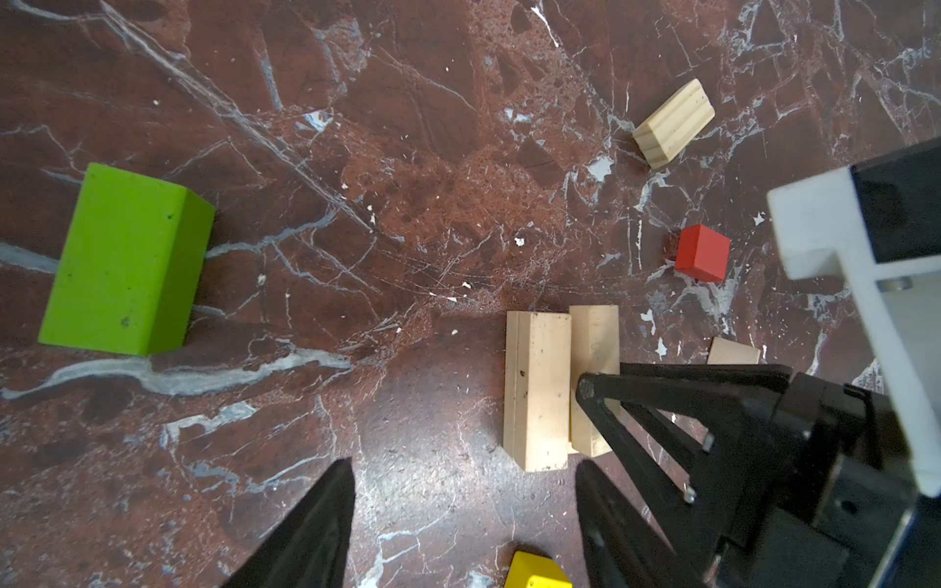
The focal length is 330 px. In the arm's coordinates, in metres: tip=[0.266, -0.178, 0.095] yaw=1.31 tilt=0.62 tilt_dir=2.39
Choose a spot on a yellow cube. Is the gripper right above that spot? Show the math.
Yellow cube: pixel (534, 566)
Where the gripper would land: (412, 407)
Error right in the image ≈ 0.066 m
Error up in the image ≈ -0.084 m
Image right, in the arm's axes = (cos(yaw), sin(yaw)) = (cos(1.31), sin(1.31)) = (0.258, 0.966)
Image up, in the arm's axes = (-sin(yaw), cos(yaw)) = (-0.966, 0.258)
Move = error right × image right + error up × image up = 0.066 × (0.258, 0.966) + (-0.084) × (-0.966, 0.258) = (0.098, 0.042) m
Target = tip + move = (0.266, -0.178) + (0.098, 0.042) = (0.364, -0.136) m
Length of the move = √(0.098² + 0.042²) = 0.107 m
Lined up (within 0.02 m)? 0.107 ≥ 0.02, so no
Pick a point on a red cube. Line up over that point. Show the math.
Red cube: pixel (704, 246)
Where the gripper would land: (412, 407)
Error right in the image ≈ 0.197 m
Error up in the image ≈ 0.090 m
Image right, in the arm's axes = (cos(yaw), sin(yaw)) = (cos(1.31), sin(1.31)) = (0.258, 0.966)
Image up, in the arm's axes = (-sin(yaw), cos(yaw)) = (-0.966, 0.258)
Move = error right × image right + error up × image up = 0.197 × (0.258, 0.966) + 0.090 × (-0.966, 0.258) = (-0.036, 0.214) m
Target = tip + move = (0.266, -0.178) + (-0.036, 0.214) = (0.230, 0.036) m
Length of the move = √((-0.036)² + 0.214²) = 0.217 m
Already lined up (within 0.02 m)? 0.217 ≥ 0.02, so no
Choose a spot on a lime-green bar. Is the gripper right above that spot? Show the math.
Lime-green bar: pixel (119, 307)
Where the gripper would land: (412, 407)
Error right in the image ≈ -0.111 m
Error up in the image ≈ 0.049 m
Image right, in the arm's axes = (cos(yaw), sin(yaw)) = (cos(1.31), sin(1.31)) = (0.258, 0.966)
Image up, in the arm's axes = (-sin(yaw), cos(yaw)) = (-0.966, 0.258)
Move = error right × image right + error up × image up = -0.111 × (0.258, 0.966) + 0.049 × (-0.966, 0.258) = (-0.076, -0.095) m
Target = tip + move = (0.266, -0.178) + (-0.076, -0.095) = (0.190, -0.273) m
Length of the move = √((-0.076)² + (-0.095)²) = 0.122 m
Lined up (within 0.02 m)? 0.122 ≥ 0.02, so no
